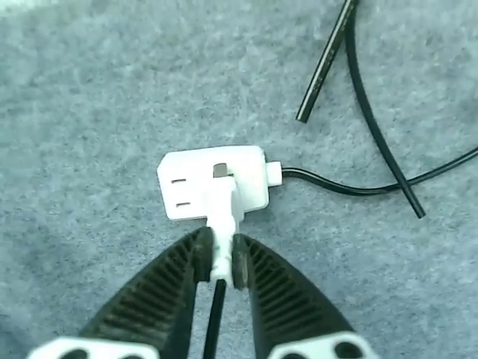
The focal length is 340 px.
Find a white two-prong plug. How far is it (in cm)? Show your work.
Position in the image: (216, 183)
Edges: (158, 175), (243, 217)
Size in pixels = √((243 - 158)² + (217 - 175)²) = 95 px
Real size ≈ 4.3 cm
Depth = focal length × real size / size in pixels = 340 × 4.3 / 95 = 15.4 cm
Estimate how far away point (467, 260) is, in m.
0.188
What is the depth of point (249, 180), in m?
0.154
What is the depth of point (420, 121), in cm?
15.6
